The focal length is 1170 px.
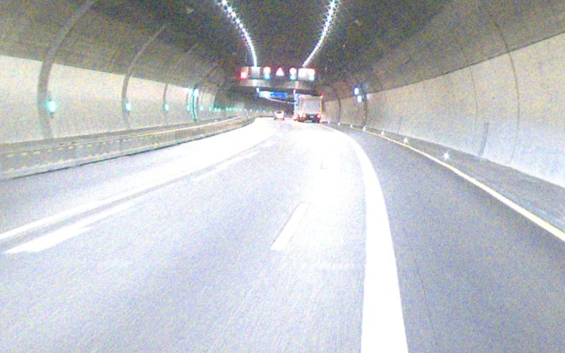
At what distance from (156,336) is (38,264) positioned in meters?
3.93

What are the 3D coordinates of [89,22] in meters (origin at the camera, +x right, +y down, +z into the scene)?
(-8.20, -6.29, 50.73)

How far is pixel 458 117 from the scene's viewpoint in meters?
47.3

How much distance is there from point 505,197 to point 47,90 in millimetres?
31682

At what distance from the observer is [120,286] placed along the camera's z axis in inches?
402

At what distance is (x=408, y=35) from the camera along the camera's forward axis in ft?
181

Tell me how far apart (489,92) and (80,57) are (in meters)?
22.6

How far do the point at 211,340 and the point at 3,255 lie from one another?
4940mm

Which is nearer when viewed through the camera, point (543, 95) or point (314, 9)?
point (543, 95)

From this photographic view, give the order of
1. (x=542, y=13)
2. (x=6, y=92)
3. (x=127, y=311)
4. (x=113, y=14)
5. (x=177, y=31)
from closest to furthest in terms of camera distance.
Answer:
(x=127, y=311), (x=542, y=13), (x=6, y=92), (x=113, y=14), (x=177, y=31)

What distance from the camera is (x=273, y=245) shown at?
13088mm

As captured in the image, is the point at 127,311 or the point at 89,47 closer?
the point at 127,311

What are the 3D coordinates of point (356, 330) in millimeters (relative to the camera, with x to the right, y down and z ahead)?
(529, 1035, 8303)

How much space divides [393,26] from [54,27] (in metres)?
18.2

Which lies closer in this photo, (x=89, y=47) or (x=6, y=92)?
(x=6, y=92)

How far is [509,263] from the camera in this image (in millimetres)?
11999

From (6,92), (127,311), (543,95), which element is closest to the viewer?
(127,311)

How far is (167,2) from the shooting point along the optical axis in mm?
60484

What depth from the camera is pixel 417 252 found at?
12769mm

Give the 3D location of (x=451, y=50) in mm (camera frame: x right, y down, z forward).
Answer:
(6421, -4565, 43958)

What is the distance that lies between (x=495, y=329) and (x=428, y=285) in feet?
6.77

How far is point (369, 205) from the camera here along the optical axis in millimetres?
19086

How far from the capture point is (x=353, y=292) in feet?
33.0
